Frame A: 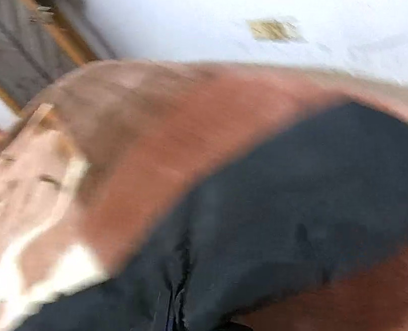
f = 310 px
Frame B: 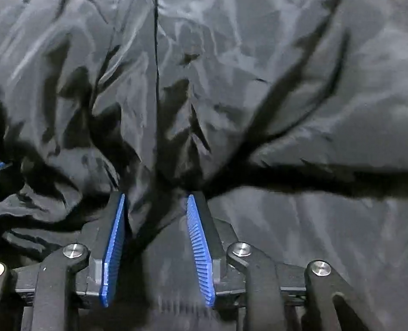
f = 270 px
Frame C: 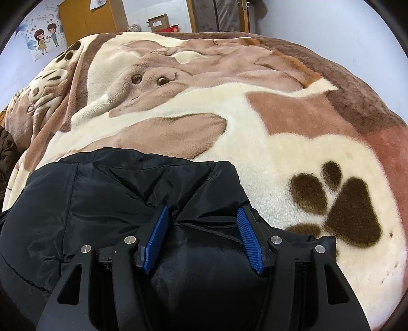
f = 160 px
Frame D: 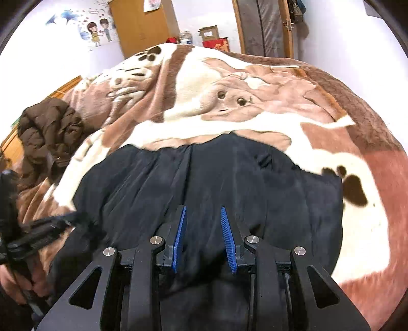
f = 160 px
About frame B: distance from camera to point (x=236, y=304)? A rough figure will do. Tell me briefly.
That's 7 cm.
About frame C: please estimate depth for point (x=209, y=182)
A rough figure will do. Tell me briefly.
Point (x=209, y=182) sits about 13 cm away.
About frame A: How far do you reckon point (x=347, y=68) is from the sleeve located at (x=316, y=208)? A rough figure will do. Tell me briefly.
About 102 cm, straight-line.
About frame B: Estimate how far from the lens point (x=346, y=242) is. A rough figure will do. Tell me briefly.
Close to 10 cm.
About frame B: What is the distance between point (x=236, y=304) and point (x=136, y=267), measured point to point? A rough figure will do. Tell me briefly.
Close to 6 cm.
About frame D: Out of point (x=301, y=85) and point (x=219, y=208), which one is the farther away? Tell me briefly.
Point (x=301, y=85), I'd say.
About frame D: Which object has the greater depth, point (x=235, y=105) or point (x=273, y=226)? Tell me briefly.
Point (x=235, y=105) is the more distant one.
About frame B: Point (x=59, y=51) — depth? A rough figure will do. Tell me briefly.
Roughly 12 cm.
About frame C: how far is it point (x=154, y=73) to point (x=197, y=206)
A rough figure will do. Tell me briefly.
Looks like 38 cm.
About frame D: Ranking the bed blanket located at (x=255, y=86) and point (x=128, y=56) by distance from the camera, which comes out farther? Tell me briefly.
Probably point (x=128, y=56).
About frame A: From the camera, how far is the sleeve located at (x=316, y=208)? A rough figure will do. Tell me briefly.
I'd say 15 cm.
